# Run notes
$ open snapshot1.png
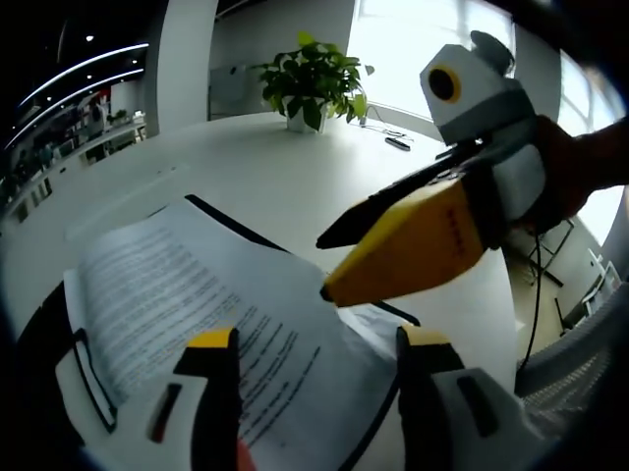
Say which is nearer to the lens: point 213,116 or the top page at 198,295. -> top page at 198,295
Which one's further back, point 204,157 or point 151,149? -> point 151,149
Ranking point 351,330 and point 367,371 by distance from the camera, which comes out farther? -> point 351,330
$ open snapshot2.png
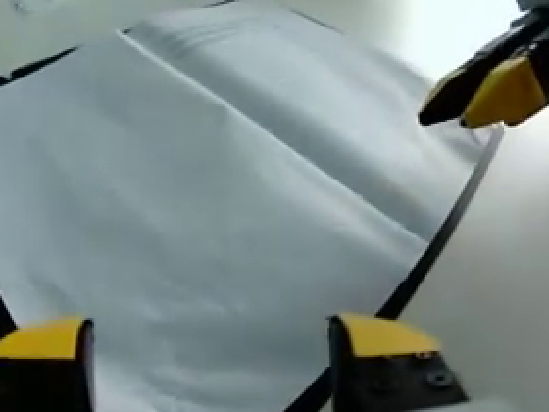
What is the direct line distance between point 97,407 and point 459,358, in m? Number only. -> 0.172
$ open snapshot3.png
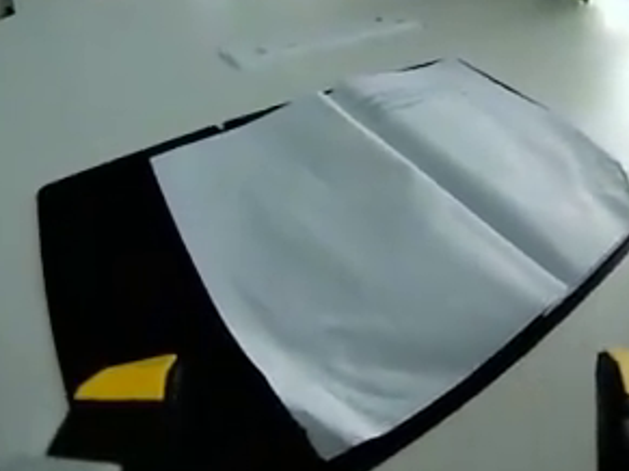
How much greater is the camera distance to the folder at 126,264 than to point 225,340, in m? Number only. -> 0.041
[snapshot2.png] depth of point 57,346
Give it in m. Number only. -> 0.088
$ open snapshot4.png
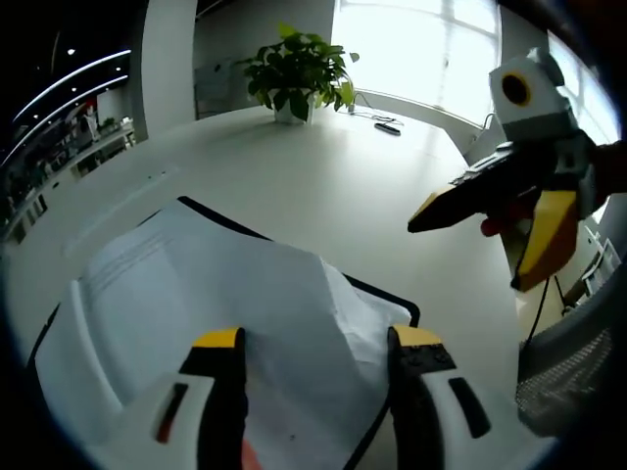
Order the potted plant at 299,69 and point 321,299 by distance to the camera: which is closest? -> point 321,299
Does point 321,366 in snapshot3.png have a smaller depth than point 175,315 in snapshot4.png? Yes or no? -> No.
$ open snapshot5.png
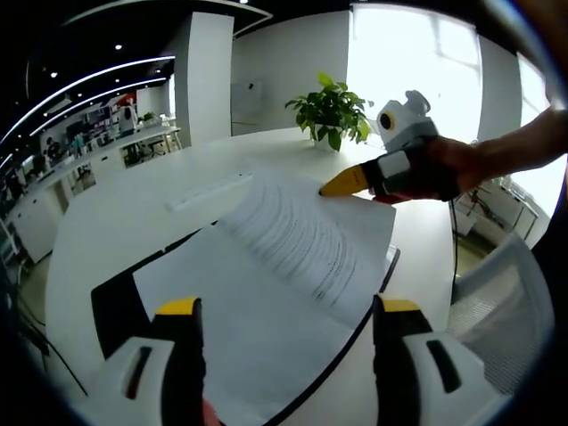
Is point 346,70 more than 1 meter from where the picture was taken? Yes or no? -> Yes.
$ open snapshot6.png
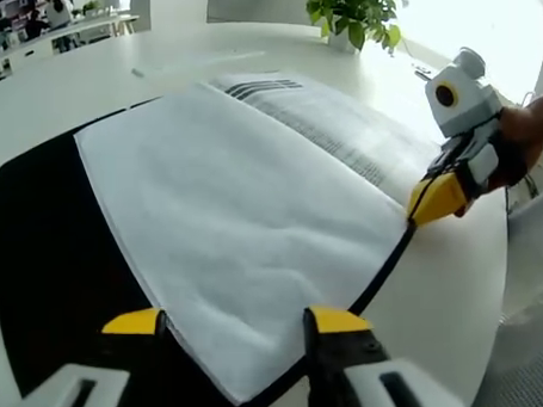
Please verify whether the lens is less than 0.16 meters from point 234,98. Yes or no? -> No.
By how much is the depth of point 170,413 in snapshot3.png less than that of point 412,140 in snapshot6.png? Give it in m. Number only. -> 0.201
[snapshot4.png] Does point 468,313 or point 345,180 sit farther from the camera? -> point 345,180
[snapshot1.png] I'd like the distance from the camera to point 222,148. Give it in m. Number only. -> 0.439
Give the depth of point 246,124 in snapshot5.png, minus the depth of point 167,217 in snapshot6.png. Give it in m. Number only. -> 3.100
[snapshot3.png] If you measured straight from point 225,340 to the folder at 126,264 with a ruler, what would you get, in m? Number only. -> 0.097
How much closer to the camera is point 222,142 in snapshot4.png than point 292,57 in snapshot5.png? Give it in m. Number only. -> 1.716
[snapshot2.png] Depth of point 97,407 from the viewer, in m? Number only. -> 0.145
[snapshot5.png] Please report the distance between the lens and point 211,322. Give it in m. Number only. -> 0.192
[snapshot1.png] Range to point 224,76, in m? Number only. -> 2.183
